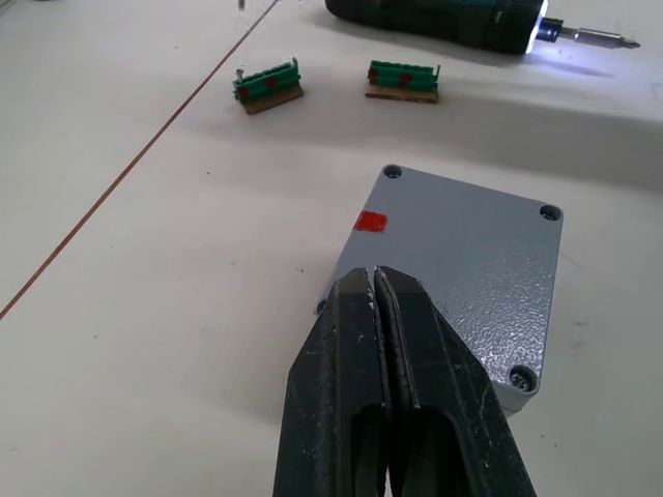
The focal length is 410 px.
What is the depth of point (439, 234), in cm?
14.9
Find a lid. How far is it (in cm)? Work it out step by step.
Pixel: (466, 260)
Opposite edges: (353, 228), (549, 319)
Span in the image = sqrt((549 - 353)**2 + (319 - 228)**2) = 216 px
Actual span ~ 7.2 cm
Distance = focal length * actual span / span in the image = 410 * 7.2 / 216 = 13.7 cm
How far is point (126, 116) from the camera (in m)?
0.281
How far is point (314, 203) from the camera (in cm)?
22.8
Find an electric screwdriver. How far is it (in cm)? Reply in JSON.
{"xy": [435, 19], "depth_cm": 30.3}
